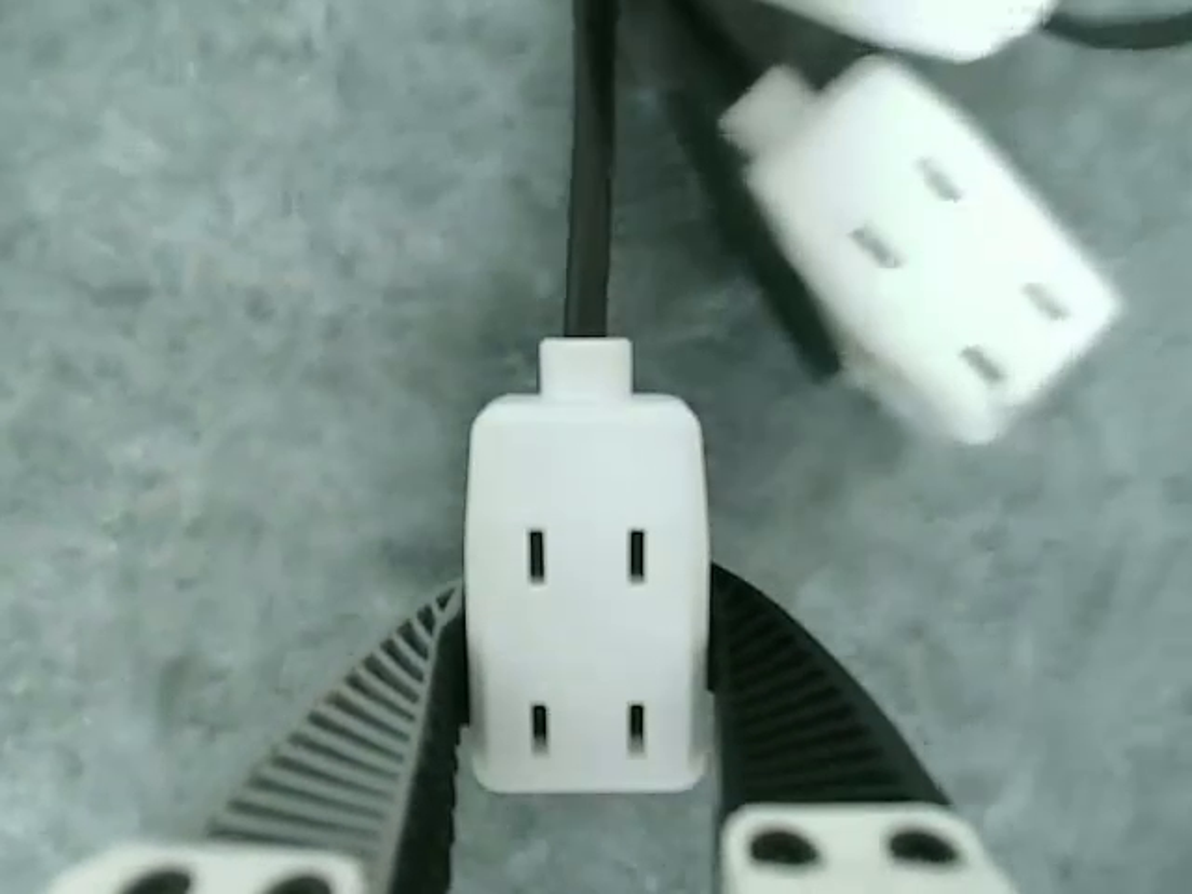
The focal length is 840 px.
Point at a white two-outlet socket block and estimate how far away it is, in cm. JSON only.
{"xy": [585, 539], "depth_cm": 10.2}
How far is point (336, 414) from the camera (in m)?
0.125
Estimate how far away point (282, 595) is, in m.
0.129
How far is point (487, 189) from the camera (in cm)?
12.2
